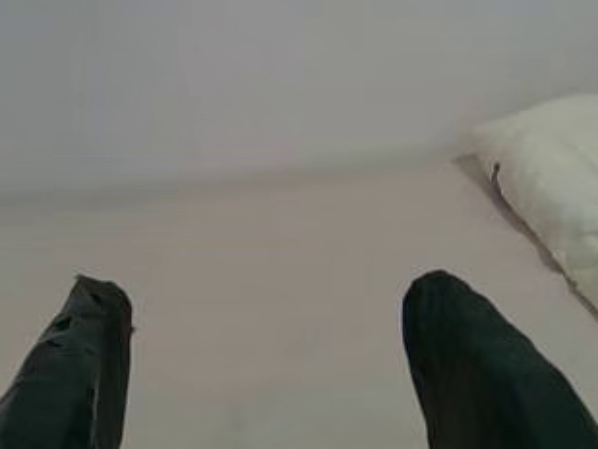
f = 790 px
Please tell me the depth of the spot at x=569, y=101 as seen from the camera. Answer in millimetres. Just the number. 906
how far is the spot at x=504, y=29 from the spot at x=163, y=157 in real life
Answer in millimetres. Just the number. 398
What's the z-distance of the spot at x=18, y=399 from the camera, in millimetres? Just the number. 71
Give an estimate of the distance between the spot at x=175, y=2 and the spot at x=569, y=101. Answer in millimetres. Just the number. 438
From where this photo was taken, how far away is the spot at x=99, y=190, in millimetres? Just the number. 866
